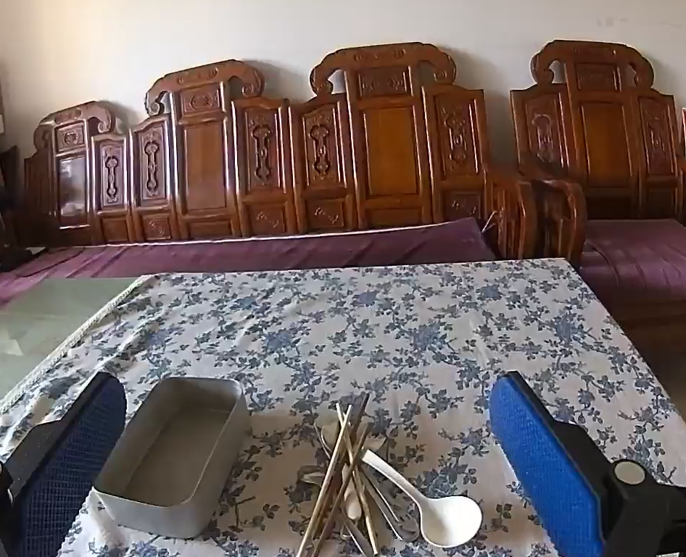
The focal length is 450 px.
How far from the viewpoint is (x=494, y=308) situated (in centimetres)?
73.8

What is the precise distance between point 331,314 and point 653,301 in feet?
2.624

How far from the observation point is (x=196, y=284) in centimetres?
95.8

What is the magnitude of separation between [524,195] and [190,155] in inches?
49.32

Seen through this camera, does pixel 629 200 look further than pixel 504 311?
Yes

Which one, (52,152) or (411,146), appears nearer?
(411,146)

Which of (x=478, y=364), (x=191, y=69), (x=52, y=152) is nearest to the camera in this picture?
(x=478, y=364)

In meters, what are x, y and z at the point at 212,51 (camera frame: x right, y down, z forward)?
(-0.503, -0.887, 1.534)

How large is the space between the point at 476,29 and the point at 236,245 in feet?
3.834

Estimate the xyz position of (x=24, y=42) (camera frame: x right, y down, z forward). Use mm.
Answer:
(-1573, -1169, 1570)

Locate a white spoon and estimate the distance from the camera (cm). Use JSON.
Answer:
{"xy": [446, 515], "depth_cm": 37.0}

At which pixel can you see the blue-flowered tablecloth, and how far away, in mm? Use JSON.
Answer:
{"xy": [383, 323], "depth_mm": 739}

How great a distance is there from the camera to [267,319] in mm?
782

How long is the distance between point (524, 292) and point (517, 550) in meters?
0.525

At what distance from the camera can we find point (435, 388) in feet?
1.862

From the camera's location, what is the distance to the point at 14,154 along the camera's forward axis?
5.843 ft

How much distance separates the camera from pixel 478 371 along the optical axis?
23.10 inches

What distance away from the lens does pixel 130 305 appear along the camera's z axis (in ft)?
2.824

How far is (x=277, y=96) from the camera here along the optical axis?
157.8cm
